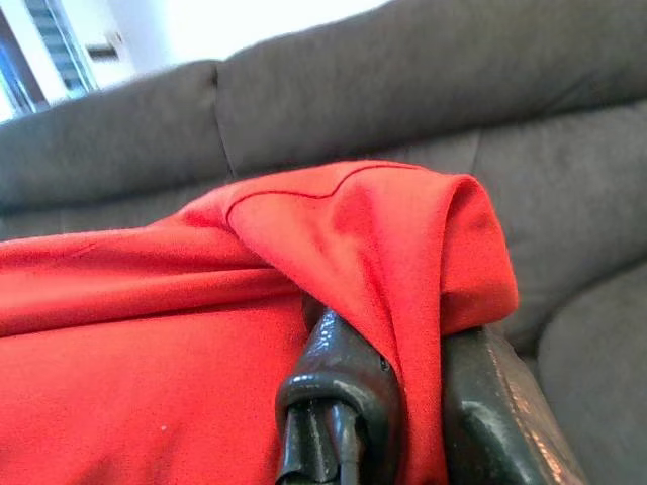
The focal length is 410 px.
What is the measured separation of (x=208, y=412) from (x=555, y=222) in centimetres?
54.7

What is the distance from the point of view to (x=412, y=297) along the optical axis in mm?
60

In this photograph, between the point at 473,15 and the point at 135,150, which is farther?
the point at 135,150

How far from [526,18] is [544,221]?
24.8cm

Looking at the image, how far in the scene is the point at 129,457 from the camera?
80mm

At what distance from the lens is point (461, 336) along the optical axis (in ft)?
0.211

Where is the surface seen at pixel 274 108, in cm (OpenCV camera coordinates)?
(-7.2, -19.7, 61.4)

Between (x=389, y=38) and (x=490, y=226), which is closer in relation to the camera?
(x=490, y=226)

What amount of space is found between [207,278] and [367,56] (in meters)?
0.522

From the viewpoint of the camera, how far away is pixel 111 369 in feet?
0.305

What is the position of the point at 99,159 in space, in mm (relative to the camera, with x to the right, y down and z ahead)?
(-407, -147, 742)

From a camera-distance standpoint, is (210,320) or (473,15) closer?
(210,320)

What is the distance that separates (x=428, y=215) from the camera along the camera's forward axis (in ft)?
0.205

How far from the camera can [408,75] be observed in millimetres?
535

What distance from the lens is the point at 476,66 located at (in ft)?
1.672

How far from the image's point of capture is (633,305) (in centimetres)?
46.4

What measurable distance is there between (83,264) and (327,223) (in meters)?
0.072

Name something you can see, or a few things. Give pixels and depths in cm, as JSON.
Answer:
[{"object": "red pillow", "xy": [252, 332], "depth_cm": 9.7}]
